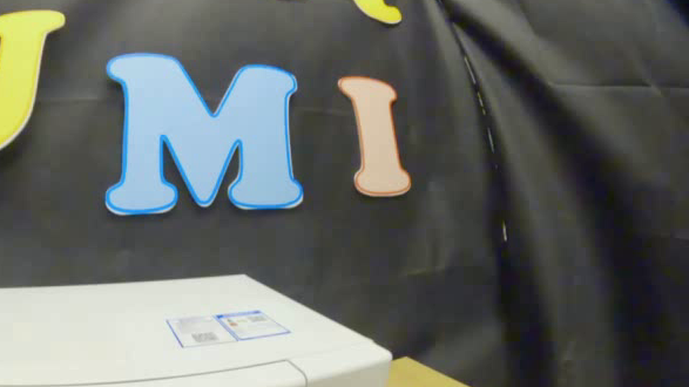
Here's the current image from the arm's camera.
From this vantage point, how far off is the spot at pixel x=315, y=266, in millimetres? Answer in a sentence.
The camera is separated from the spot at pixel x=315, y=266 by 719 millimetres.
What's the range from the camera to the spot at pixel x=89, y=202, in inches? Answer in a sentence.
The camera sees the spot at pixel x=89, y=202 at a depth of 18.6 inches.
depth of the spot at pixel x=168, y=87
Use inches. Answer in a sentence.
In this image, the depth of the spot at pixel x=168, y=87 is roughly 22.8 inches.
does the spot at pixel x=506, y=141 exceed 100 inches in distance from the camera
No
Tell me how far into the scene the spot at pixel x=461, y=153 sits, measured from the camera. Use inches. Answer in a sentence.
In camera coordinates, the spot at pixel x=461, y=153 has a depth of 42.9 inches.
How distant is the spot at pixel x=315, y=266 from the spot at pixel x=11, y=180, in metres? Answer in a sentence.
As the crow flies, the spot at pixel x=11, y=180 to the spot at pixel x=315, y=266 is 0.573 metres.
